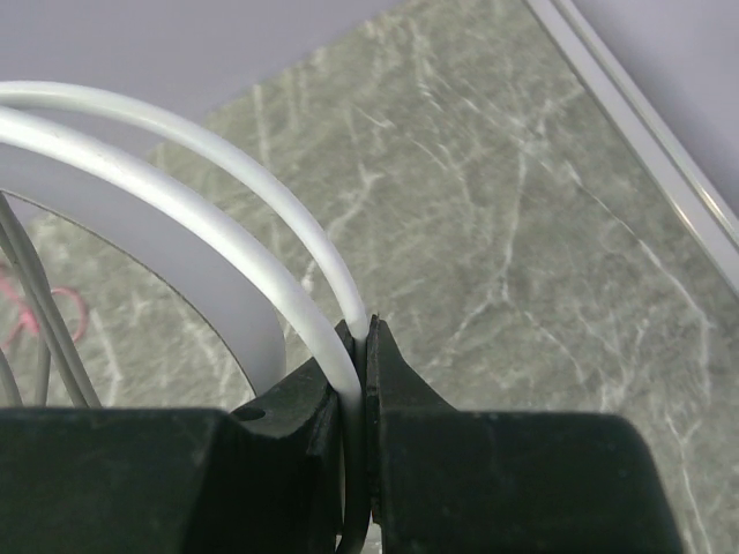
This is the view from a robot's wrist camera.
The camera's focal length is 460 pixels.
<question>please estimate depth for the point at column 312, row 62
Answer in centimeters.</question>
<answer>Approx. 57.1 centimeters</answer>
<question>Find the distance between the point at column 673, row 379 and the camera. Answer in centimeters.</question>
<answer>Approx. 41.7 centimeters</answer>
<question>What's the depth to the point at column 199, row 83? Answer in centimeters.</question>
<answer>Approx. 55.1 centimeters</answer>
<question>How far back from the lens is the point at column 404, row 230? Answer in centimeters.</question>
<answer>Approx. 50.2 centimeters</answer>
